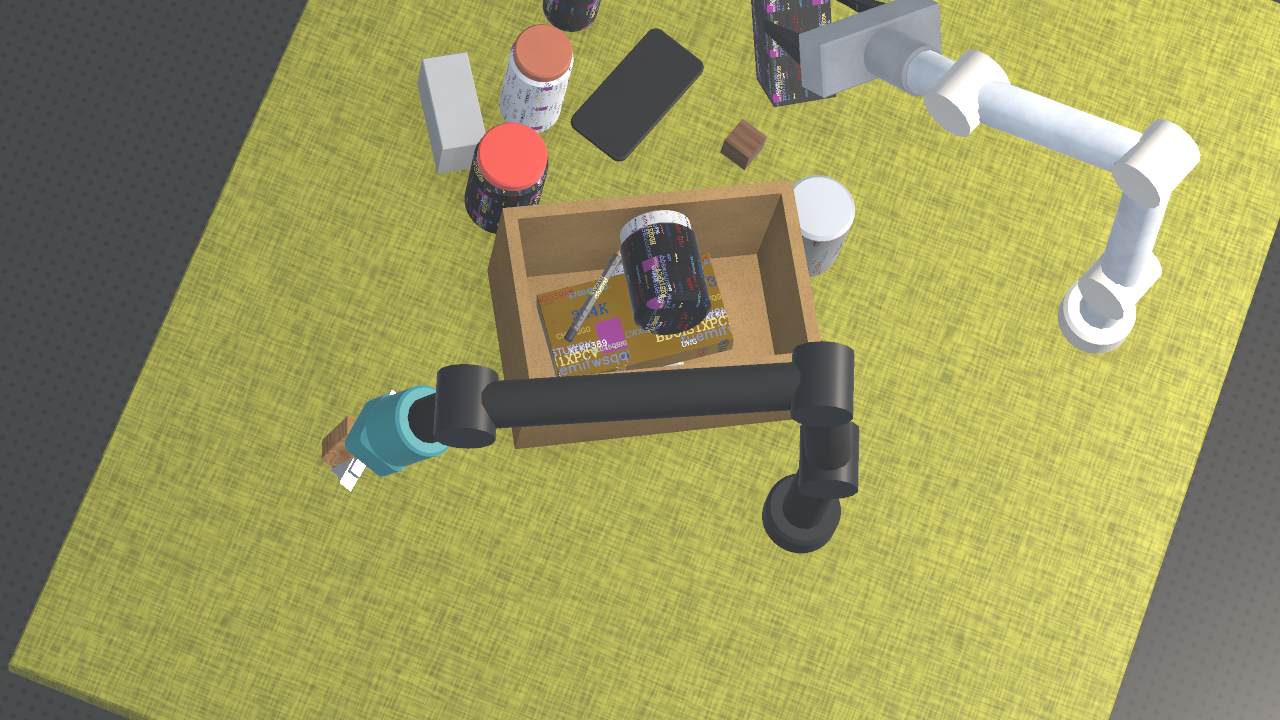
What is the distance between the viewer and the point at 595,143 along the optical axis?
4.506 meters

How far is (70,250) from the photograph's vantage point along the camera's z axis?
507.8 centimetres

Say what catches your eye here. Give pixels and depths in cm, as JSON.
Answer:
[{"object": "jar", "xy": [505, 173], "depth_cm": 434.7}]

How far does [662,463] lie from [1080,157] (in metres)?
0.554

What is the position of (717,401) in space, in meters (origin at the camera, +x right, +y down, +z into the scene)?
(0.073, 0.039, 4.015)

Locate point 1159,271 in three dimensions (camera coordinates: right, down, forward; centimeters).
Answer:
(53.8, -9.2, 439.2)

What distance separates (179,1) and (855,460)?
1382 mm

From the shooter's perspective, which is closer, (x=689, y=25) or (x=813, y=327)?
(x=813, y=327)

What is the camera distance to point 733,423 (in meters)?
4.413

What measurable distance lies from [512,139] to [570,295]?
0.567 feet

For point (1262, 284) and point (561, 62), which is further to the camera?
point (1262, 284)

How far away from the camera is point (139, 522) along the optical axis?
4.303 m

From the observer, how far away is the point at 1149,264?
4.380 m

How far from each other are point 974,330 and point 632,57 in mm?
469

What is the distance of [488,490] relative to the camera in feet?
14.311

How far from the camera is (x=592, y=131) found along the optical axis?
177.51 inches

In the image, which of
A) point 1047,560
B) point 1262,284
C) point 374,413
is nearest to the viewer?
point 374,413

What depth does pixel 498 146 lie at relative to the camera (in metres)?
4.356
